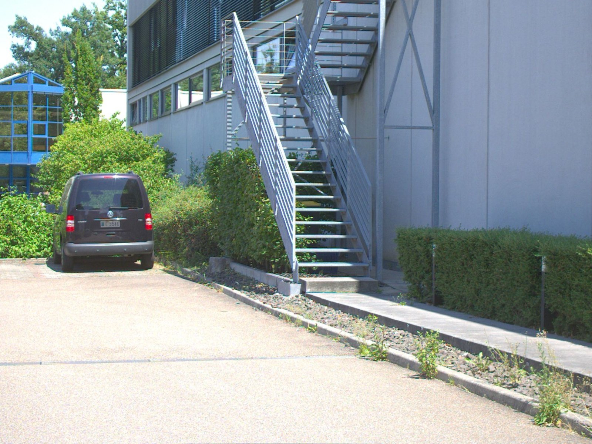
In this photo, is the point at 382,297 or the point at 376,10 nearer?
the point at 382,297

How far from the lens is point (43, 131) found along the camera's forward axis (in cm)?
7351

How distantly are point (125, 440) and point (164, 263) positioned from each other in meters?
16.8

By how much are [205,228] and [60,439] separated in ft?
50.7

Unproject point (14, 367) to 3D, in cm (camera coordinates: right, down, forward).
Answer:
(-252, 130, 1132)

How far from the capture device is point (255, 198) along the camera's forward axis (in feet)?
64.3

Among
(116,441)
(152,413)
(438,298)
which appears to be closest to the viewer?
(116,441)

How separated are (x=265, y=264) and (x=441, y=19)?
5.11 metres

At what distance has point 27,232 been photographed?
27484 millimetres

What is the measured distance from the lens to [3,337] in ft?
45.7

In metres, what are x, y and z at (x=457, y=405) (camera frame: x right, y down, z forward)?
(1.21, 1.37, 9.54)

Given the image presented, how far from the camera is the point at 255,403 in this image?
31.1 feet

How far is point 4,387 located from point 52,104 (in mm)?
65501

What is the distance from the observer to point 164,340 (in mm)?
13611

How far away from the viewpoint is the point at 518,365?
9763mm

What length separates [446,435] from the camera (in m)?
8.33

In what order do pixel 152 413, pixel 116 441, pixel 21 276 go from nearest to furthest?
pixel 116 441 → pixel 152 413 → pixel 21 276

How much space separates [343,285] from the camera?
16819 mm

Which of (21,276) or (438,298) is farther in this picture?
(21,276)

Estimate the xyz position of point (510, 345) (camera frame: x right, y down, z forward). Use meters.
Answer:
(1.90, 1.09, 11.28)

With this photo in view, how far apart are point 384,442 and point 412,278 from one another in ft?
34.6

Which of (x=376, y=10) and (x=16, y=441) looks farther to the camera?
(x=376, y=10)

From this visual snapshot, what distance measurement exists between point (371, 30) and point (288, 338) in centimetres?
824
